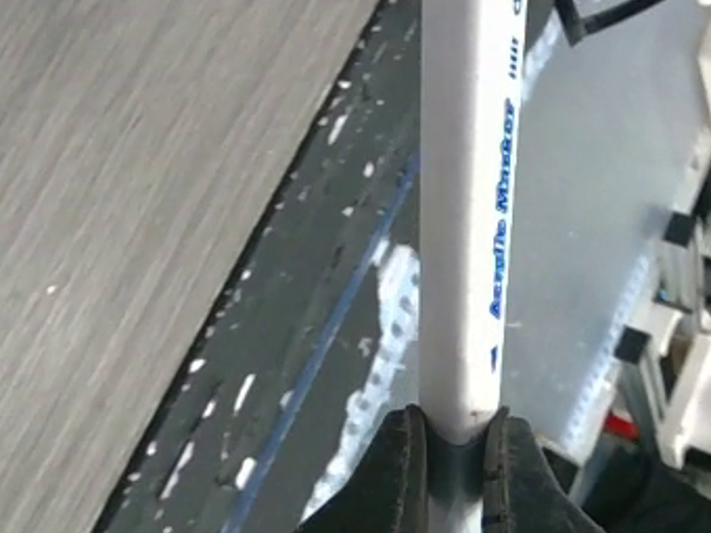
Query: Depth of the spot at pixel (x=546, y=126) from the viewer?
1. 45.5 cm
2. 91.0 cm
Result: 1. 45.5 cm
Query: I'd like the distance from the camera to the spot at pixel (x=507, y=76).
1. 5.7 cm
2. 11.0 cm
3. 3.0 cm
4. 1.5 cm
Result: 2. 11.0 cm
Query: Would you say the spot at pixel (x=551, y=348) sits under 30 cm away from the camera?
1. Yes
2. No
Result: 2. No
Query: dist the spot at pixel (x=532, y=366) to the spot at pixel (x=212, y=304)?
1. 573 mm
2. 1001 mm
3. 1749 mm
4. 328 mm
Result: 4. 328 mm
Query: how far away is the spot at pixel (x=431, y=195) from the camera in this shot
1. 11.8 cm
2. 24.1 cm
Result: 1. 11.8 cm
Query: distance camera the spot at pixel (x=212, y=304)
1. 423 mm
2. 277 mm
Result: 2. 277 mm
